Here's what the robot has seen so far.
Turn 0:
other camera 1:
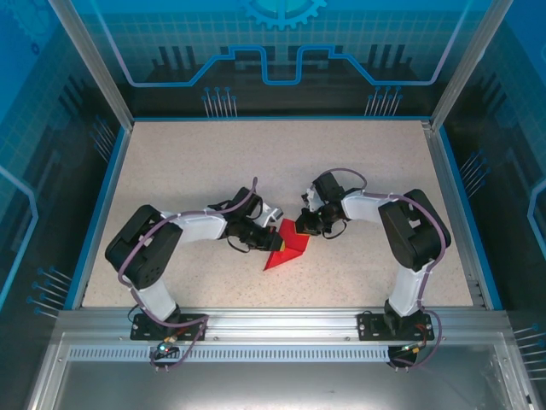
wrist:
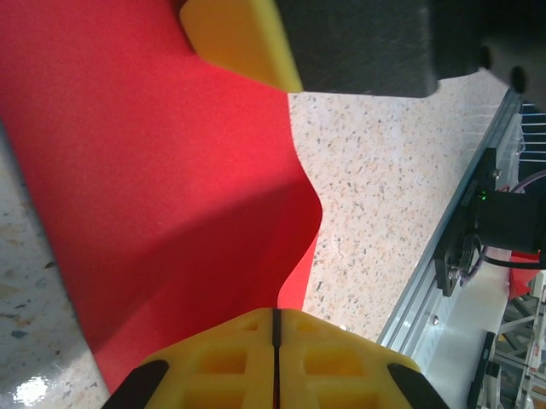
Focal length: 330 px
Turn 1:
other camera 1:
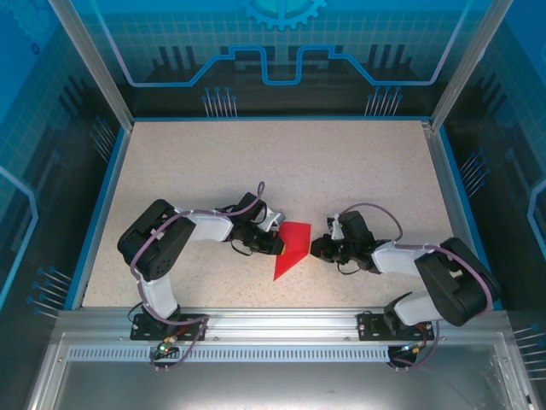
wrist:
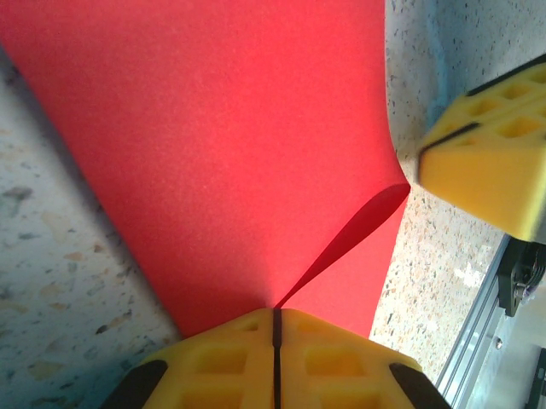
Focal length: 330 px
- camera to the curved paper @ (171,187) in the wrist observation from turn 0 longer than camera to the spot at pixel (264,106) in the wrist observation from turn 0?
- No.
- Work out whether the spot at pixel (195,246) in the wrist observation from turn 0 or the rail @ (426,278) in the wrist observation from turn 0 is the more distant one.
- The rail @ (426,278) in the wrist observation from turn 0.
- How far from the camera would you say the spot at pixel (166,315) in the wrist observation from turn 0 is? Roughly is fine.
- 11 cm.
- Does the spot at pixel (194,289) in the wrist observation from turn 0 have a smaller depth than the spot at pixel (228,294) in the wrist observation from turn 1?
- No.
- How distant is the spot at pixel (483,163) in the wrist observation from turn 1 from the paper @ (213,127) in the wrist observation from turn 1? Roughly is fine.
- 9 cm.
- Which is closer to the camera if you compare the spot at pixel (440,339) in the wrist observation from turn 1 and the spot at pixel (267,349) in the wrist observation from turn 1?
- The spot at pixel (267,349) in the wrist observation from turn 1.
